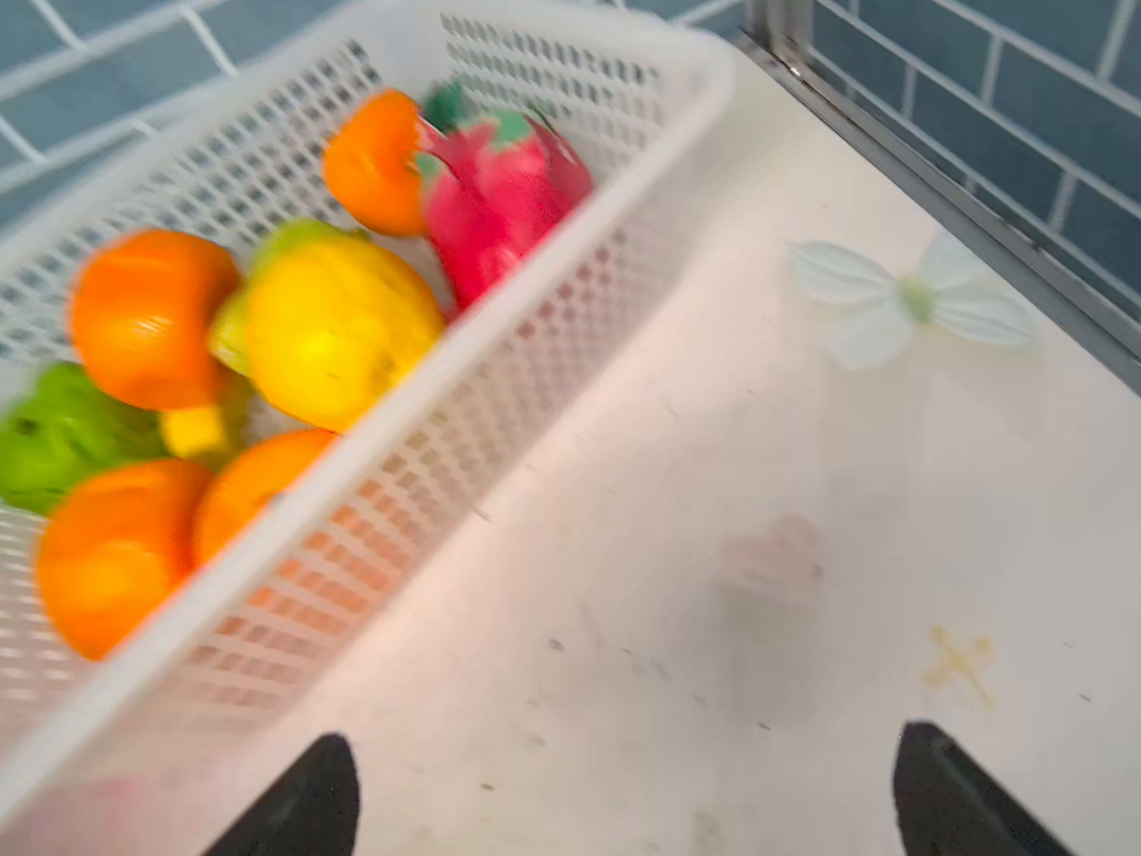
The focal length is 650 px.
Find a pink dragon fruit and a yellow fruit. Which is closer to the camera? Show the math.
Pink dragon fruit: pixel (500, 173), depth ≈ 28.1 cm
Yellow fruit: pixel (346, 321), depth ≈ 24.7 cm
Compare the depths: 24.7 < 28.1
Answer: yellow fruit
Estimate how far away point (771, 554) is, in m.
0.254
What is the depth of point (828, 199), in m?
0.359
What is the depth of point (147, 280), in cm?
27.5
